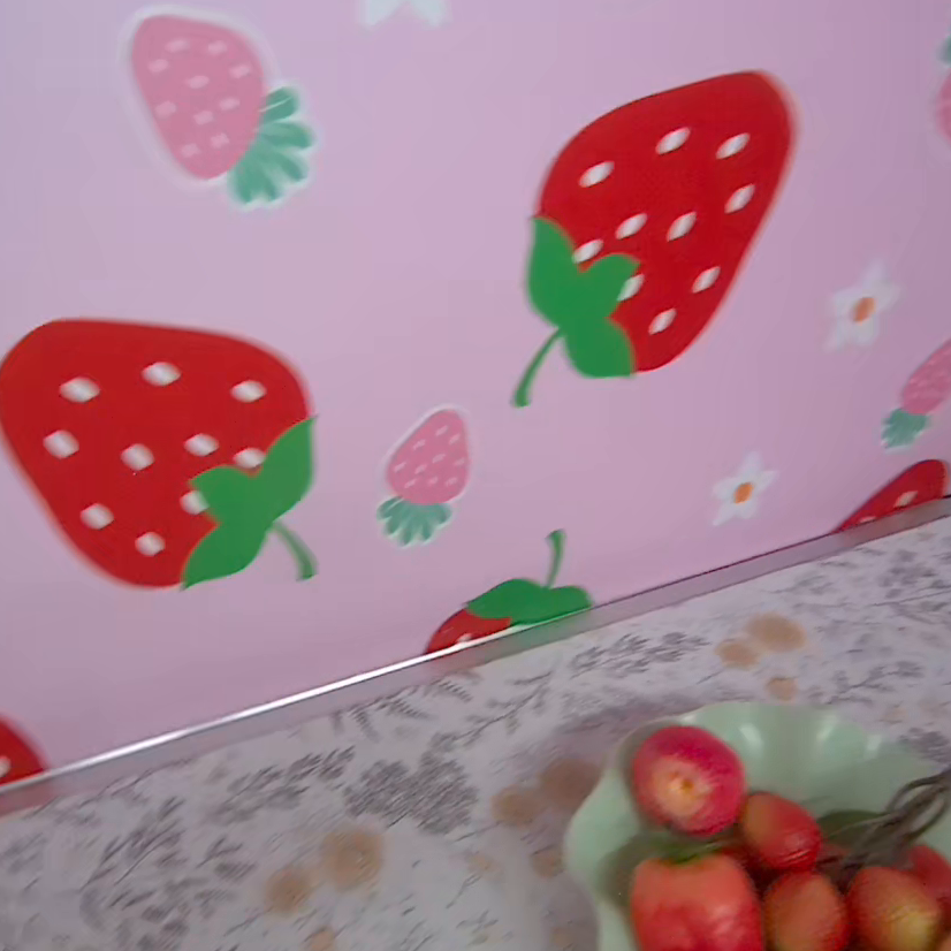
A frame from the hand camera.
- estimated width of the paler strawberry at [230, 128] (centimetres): 6.0
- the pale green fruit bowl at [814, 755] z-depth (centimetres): 46.3
